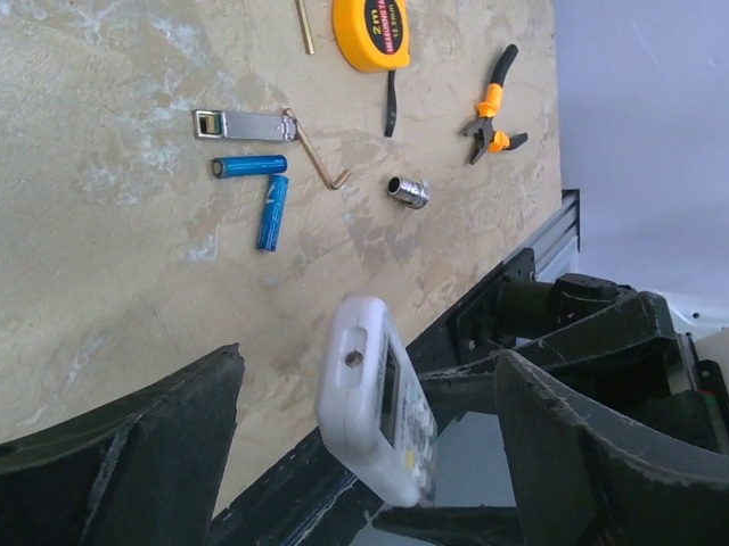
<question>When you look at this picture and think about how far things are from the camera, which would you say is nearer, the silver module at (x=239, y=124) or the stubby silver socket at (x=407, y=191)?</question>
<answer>silver module</answer>
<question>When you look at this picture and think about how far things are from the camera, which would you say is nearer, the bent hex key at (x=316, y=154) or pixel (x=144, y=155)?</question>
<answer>pixel (x=144, y=155)</answer>
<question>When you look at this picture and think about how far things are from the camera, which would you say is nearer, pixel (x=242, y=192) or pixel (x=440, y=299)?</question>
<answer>pixel (x=242, y=192)</answer>
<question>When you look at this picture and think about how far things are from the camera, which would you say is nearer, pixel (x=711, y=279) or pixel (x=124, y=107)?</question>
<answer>pixel (x=124, y=107)</answer>
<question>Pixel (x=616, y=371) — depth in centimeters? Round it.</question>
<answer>20</answer>
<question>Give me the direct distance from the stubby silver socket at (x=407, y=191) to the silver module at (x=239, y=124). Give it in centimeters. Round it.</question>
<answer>14</answer>
